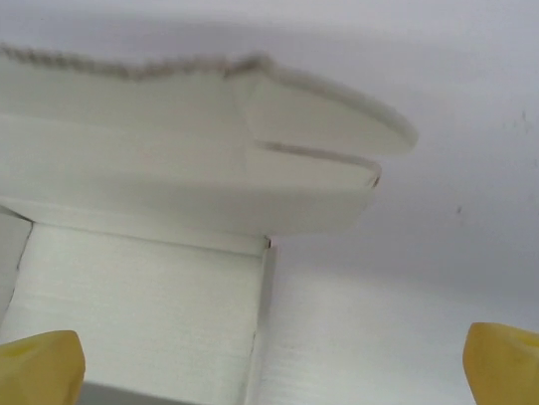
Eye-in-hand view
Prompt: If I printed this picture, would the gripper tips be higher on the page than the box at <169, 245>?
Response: No.

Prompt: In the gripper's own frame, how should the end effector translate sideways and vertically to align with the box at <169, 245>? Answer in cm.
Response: Move the gripper 5.5 cm left and 4.9 cm down.

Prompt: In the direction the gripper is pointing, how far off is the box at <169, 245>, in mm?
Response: Roughly 116 mm.

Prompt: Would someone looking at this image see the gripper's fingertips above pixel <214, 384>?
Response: Yes.

